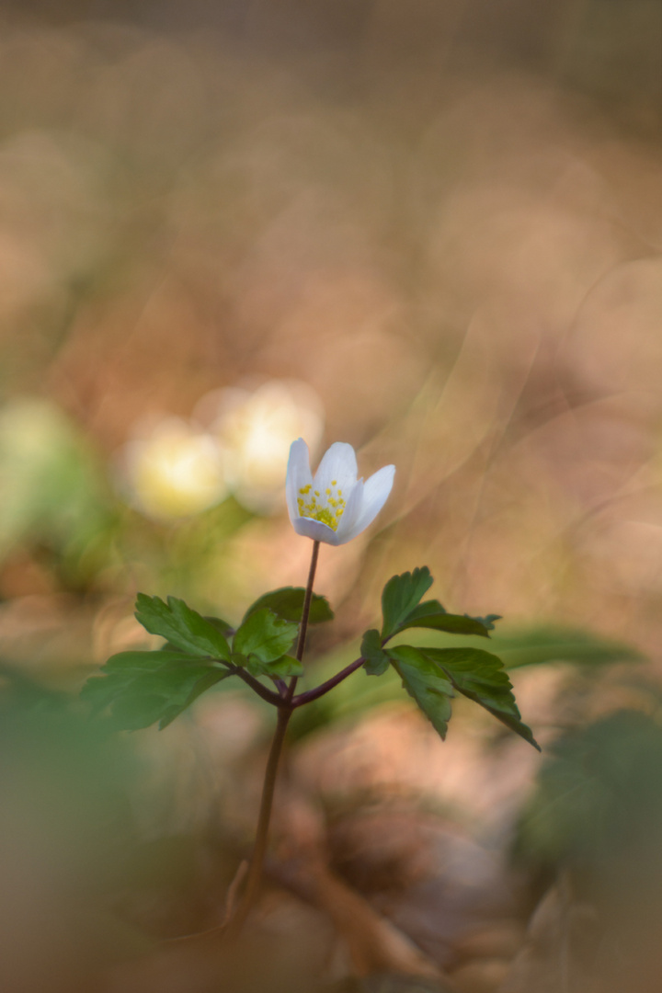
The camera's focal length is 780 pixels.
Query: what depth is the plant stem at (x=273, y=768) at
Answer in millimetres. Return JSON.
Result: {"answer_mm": 148}
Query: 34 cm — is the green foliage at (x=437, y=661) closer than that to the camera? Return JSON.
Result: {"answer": true}
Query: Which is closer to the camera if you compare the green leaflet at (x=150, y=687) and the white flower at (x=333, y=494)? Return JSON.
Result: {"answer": "green leaflet"}
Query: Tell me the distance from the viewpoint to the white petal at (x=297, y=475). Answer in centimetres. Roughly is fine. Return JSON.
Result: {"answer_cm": 15}
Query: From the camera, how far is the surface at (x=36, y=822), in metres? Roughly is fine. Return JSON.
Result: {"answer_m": 0.14}
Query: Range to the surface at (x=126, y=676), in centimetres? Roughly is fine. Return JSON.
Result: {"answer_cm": 14}
